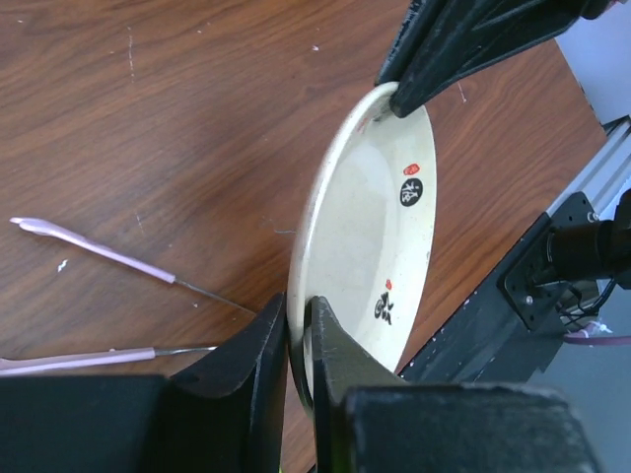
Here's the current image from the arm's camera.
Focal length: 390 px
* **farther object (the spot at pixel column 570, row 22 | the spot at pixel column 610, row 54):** spot at pixel column 610, row 54
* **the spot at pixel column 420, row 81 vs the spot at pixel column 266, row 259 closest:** spot at pixel column 420, row 81
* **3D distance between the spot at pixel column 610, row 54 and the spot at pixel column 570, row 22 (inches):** 20.9
